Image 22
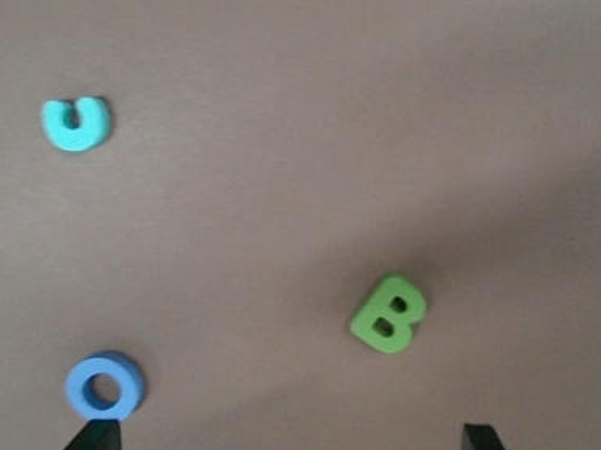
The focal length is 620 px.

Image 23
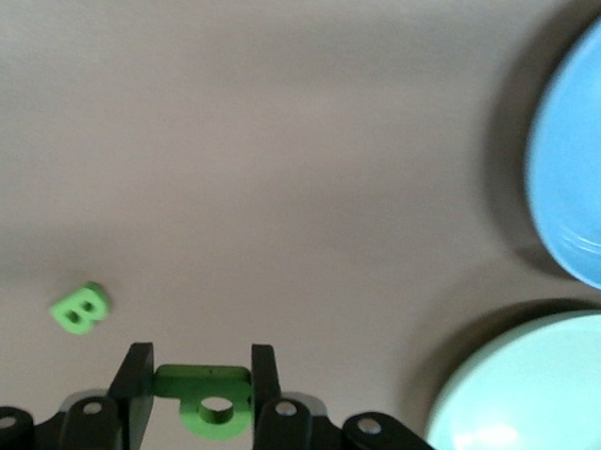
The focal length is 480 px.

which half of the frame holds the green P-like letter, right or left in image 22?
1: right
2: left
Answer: 1
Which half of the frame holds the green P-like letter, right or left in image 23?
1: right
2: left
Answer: 2
